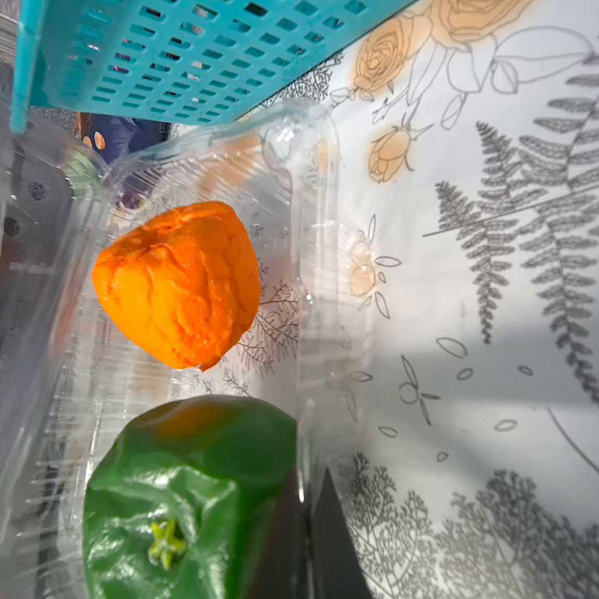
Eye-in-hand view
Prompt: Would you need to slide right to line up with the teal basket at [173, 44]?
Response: No.

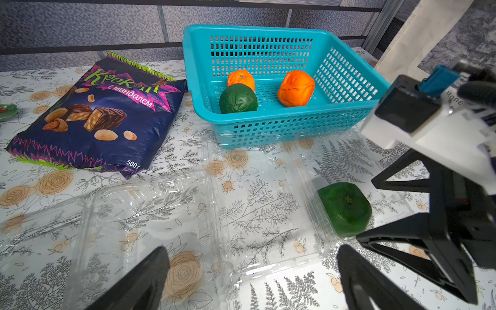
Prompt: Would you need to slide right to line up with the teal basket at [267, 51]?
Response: Yes.

